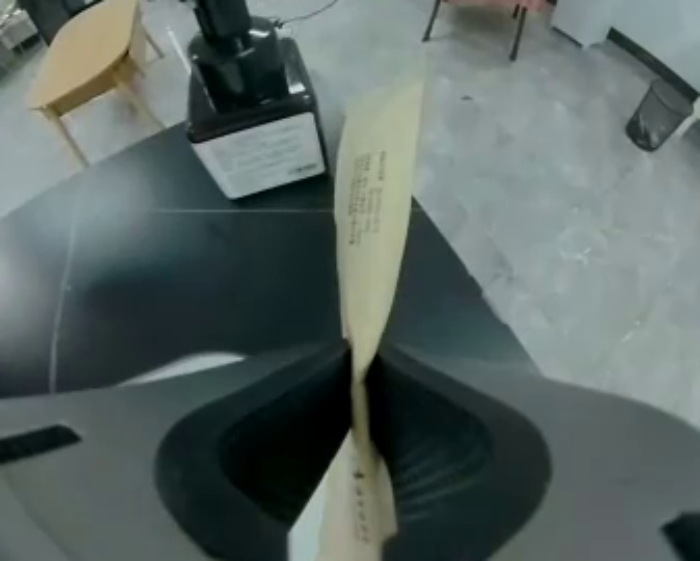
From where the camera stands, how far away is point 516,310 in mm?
944

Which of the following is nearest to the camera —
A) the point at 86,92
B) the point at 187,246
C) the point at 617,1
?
the point at 187,246

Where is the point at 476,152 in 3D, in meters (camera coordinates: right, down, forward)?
(0.512, -0.487, 1.105)

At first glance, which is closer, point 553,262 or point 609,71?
point 553,262

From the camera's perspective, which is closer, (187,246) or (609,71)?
(187,246)

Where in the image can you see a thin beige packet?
(374, 200)

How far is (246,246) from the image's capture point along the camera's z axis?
18.7 centimetres

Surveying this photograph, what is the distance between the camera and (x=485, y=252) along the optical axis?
99.9 centimetres

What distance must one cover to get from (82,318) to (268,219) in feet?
0.487

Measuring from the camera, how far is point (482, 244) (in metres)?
1.007

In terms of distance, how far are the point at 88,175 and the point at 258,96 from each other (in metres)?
0.200

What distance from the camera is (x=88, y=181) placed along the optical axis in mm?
212

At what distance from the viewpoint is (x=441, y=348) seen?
0.167m

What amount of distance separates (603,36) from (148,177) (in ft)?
8.348

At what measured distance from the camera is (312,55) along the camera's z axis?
1358mm

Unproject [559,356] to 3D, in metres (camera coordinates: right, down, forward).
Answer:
(0.643, 0.271, 0.895)

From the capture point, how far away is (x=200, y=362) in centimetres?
17.3

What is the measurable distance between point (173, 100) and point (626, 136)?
7.719ft
